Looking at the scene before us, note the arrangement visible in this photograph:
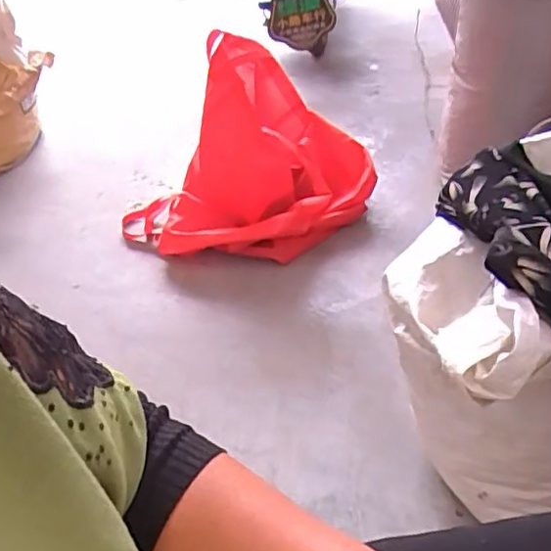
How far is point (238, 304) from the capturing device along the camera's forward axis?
4.103ft

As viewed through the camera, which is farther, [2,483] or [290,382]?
[290,382]

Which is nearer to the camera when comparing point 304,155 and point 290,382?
point 290,382

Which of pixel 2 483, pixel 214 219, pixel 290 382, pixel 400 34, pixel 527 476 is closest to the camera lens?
pixel 2 483

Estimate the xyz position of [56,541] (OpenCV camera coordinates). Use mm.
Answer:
(-72, 87, 204)

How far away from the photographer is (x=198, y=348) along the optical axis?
1213 mm

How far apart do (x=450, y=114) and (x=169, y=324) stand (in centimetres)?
87.6

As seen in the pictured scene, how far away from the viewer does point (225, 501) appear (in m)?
0.295

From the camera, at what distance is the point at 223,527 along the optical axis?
0.936ft

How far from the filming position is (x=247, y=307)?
4.239 feet

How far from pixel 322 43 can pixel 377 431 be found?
5.714 feet

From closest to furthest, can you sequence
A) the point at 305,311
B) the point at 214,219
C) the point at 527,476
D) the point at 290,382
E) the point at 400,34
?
the point at 527,476 → the point at 290,382 → the point at 305,311 → the point at 214,219 → the point at 400,34

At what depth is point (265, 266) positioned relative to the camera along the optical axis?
1.382 m

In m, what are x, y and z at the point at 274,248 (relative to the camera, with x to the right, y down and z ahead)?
(-0.002, -0.057, 1.284)

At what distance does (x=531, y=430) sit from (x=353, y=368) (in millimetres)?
424

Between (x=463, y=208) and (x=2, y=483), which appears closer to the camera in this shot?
(x=2, y=483)

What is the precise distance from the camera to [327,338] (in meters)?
1.172

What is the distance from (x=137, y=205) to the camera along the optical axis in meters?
1.611

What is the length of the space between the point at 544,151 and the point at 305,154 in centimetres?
59.1

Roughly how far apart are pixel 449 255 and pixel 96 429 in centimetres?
53.9

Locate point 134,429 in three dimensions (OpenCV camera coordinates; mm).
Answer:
(-70, 76, 309)

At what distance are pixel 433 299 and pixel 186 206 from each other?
34.94 inches

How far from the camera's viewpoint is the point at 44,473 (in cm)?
20.9
